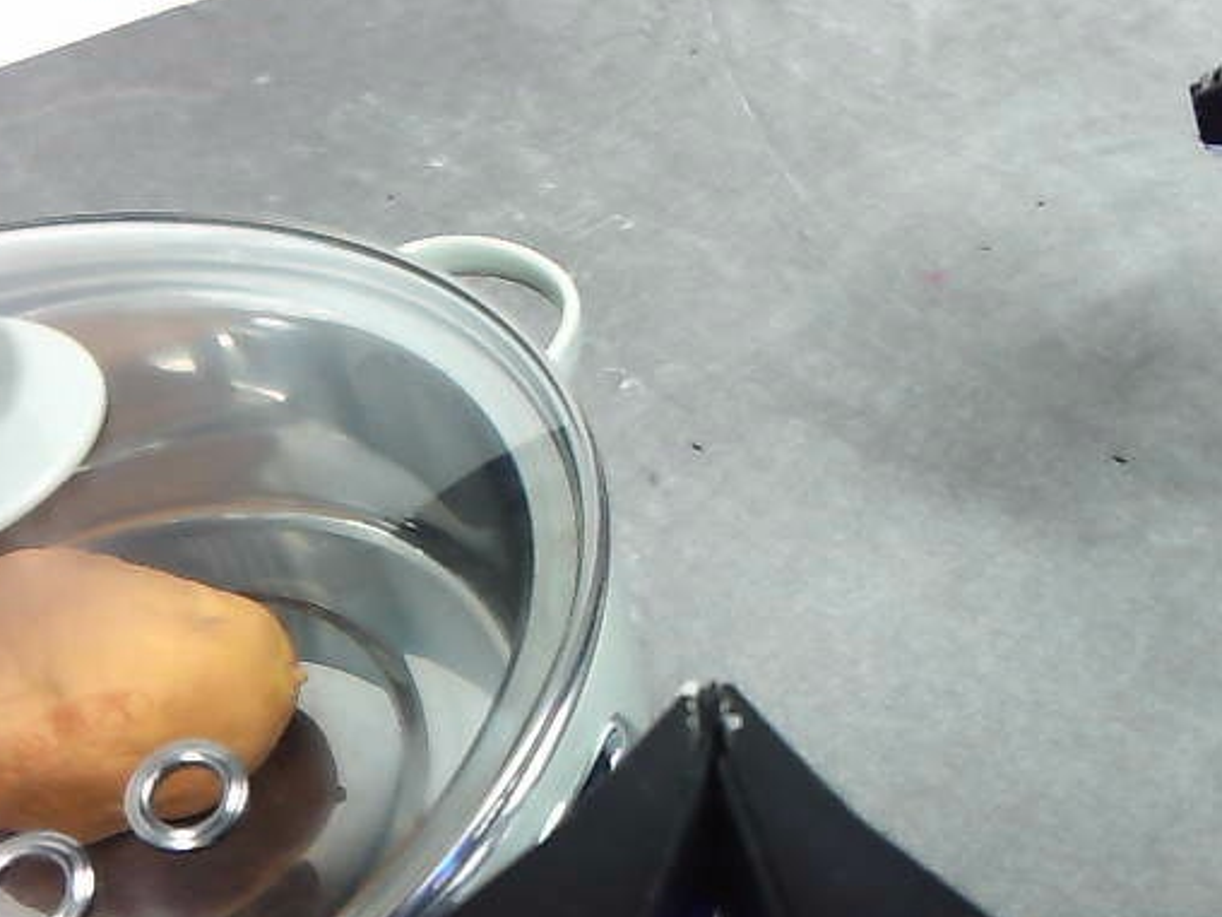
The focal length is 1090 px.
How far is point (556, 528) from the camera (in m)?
0.216
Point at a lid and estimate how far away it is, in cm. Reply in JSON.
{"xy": [337, 446], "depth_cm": 28.1}
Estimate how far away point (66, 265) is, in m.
0.269
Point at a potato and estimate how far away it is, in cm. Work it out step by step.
Pixel: (75, 663)
Edge pixels: (113, 557), (113, 833)
Span in the image = 833 − 557 = 276 px
Physical span ≈ 5.7 cm
Depth = focal length × physical span ÷ span in the image = 1090 × 5.7 ÷ 276 = 22.5 cm
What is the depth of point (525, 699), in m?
0.187
